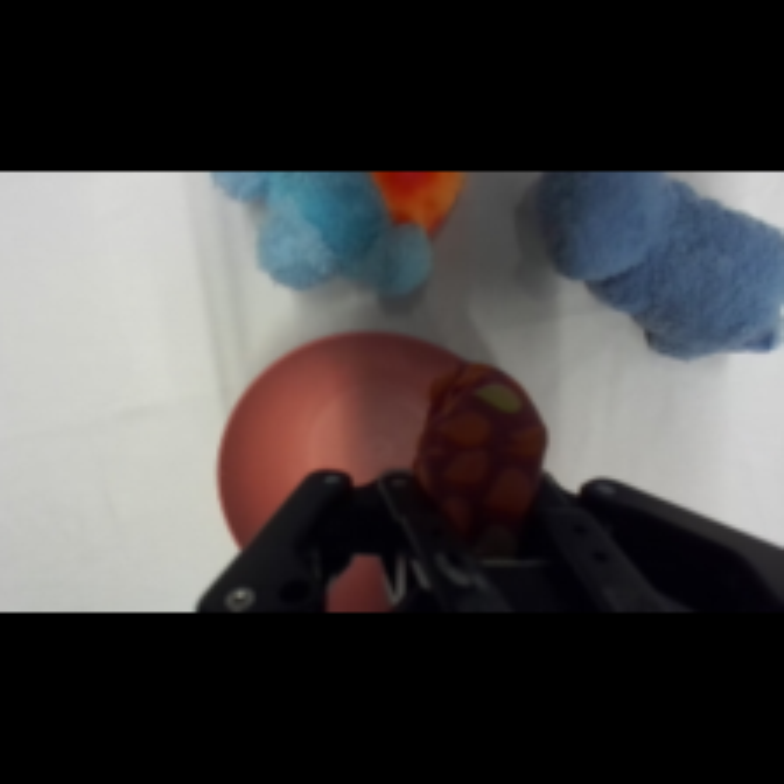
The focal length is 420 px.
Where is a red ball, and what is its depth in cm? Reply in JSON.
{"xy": [481, 453], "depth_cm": 10.8}
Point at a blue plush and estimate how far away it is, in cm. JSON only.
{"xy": [673, 253], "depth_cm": 22.2}
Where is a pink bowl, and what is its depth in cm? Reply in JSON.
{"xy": [323, 428], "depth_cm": 29.3}
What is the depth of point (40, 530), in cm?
32.4
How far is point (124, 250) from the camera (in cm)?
27.6
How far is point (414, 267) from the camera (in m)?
0.20
